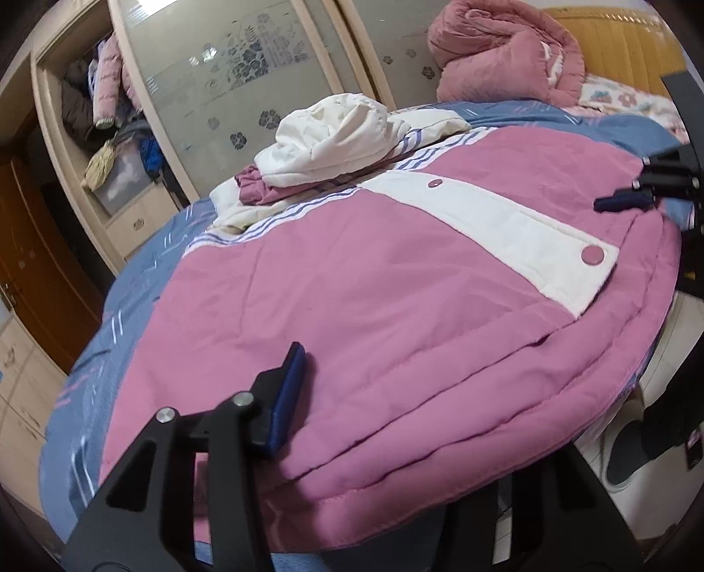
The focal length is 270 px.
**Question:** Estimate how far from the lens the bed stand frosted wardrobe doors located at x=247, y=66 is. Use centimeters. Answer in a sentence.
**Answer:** The depth is 79.0 cm.

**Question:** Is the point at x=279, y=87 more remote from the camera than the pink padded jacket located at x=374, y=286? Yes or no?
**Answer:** Yes.

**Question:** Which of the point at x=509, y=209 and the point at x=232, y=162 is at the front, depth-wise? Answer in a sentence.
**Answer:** The point at x=509, y=209 is nearer.

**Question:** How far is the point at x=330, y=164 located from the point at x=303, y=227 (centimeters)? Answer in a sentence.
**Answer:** My estimate is 10.3 cm.

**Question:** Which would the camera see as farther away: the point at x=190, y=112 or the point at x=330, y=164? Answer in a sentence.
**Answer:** That's the point at x=190, y=112.

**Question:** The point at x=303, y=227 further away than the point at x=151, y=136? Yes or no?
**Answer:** No.

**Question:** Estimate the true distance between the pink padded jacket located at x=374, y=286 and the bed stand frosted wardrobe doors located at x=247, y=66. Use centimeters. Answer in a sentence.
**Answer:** It's about 119.0 cm.

